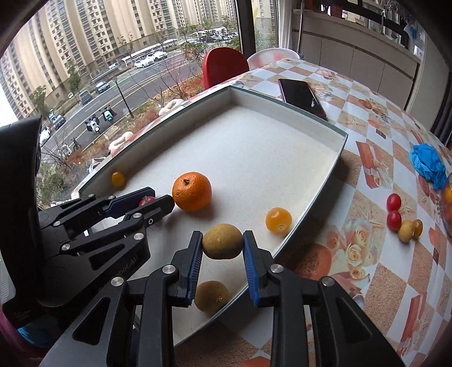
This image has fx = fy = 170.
the orange at (x=192, y=189) width across: 3.6 centimeters
Distance (the brownish fruit at (x=212, y=294), the orange-yellow tomato at (x=278, y=219)): 7.9 centimeters
the orange at (x=192, y=189) vs the brownish fruit at (x=212, y=294) nearer: the brownish fruit
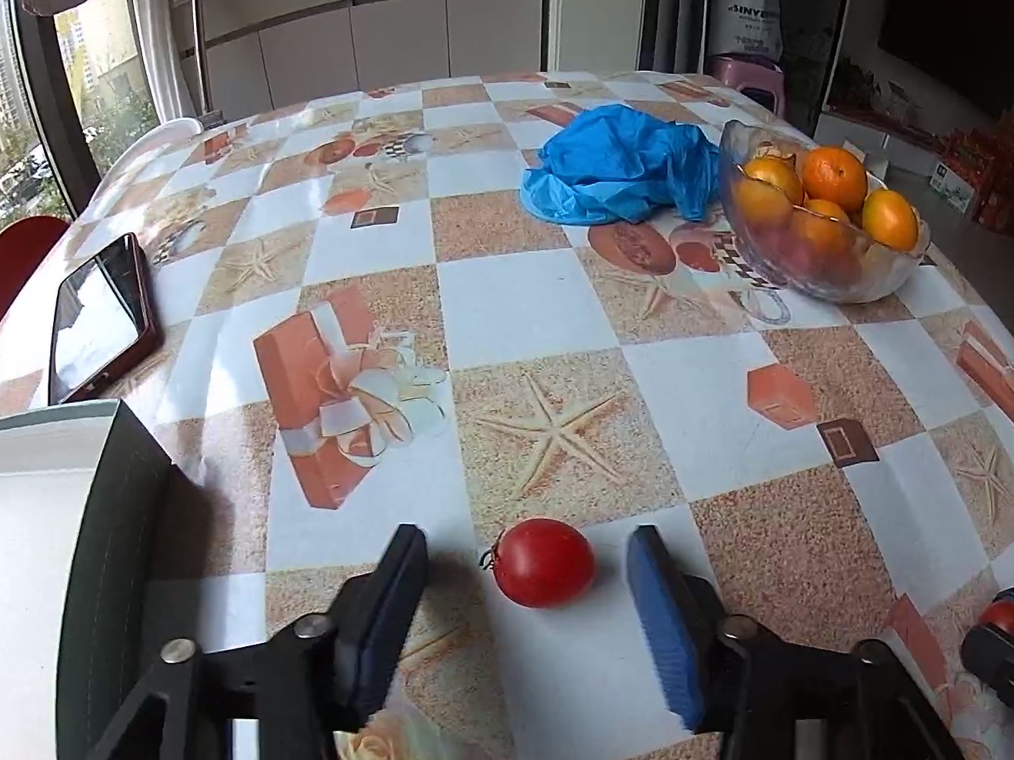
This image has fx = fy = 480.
the small red fruit at (x=542, y=561) width across: 2.4 centimeters
Distance (the blue plastic bag at (x=618, y=161), the bowl at (x=819, y=255)): 11.1 centimeters
the bowl vs the blue plastic bag nearer: the bowl
